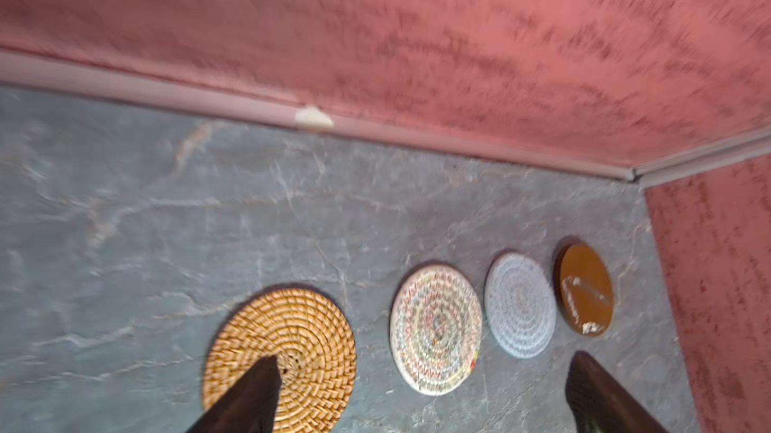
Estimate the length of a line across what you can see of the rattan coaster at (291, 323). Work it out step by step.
Actual span ~ 10.8 cm
Opposite edges: (229, 321), (341, 416)
Span in pixels = sqrt((341 - 229)**2 + (416 - 321)**2) = 147 px
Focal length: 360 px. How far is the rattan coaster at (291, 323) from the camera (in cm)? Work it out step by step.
Distance from the camera = focal length * actual span / span in pixels = 360 * 10.8 / 147 = 26.4 cm
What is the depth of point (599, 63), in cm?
31.4
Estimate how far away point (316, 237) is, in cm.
30.7
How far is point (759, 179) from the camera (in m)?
0.56
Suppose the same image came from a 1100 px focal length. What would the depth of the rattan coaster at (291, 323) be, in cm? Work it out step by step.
Distance from the camera = focal length * actual span / span in pixels = 1100 * 10.8 / 147 = 80.8 cm
